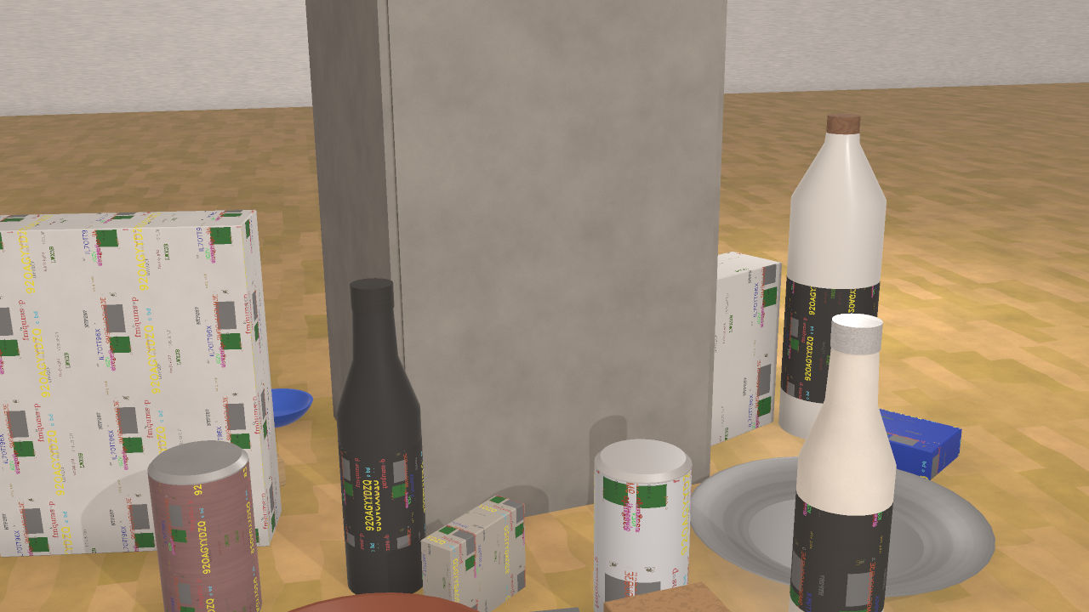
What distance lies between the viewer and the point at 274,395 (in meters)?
1.150

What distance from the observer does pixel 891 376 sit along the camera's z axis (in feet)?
4.054

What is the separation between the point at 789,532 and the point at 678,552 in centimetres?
18.2

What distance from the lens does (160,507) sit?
721 mm

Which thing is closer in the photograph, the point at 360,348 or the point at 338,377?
the point at 360,348

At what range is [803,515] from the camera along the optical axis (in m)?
0.686

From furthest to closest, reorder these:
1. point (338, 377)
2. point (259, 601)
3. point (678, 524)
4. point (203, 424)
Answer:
point (338, 377), point (203, 424), point (259, 601), point (678, 524)

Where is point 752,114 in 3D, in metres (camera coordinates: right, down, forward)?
(0.725, -0.669, 3.786)

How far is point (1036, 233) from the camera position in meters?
1.937

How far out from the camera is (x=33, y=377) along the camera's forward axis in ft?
2.678

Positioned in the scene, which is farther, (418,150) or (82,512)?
(82,512)

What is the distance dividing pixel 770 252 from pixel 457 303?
107.9 cm

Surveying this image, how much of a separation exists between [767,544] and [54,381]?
56.3 centimetres

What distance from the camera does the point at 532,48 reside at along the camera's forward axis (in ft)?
2.656

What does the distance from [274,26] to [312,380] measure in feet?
10.275

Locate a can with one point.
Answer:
[205,528]

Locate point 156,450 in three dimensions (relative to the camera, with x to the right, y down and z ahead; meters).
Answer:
(-0.300, 0.112, 0.839)

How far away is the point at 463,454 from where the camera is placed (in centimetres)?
87.6
